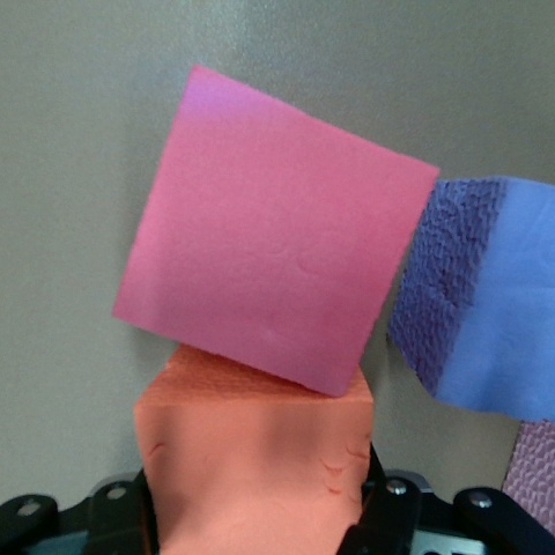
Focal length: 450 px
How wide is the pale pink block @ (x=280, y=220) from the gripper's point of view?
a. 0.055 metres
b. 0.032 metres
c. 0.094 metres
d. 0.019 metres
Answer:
a
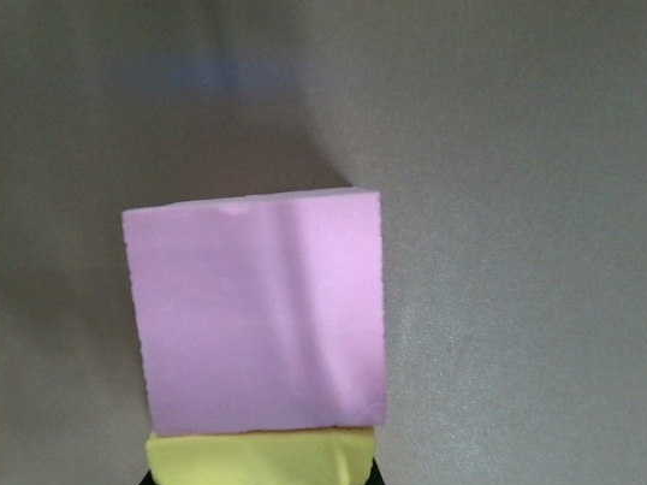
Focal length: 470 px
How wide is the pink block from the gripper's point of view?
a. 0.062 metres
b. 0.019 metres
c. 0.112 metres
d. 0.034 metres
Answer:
a
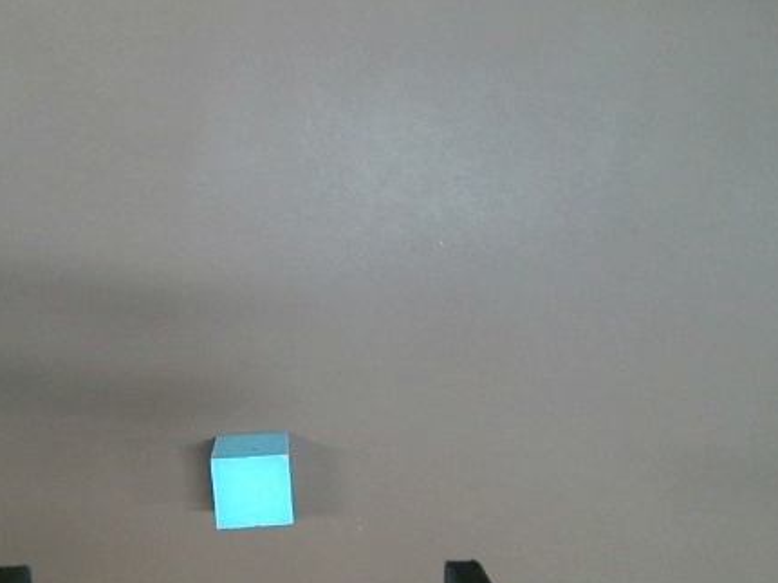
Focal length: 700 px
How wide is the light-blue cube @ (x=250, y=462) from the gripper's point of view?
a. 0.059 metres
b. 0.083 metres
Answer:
a
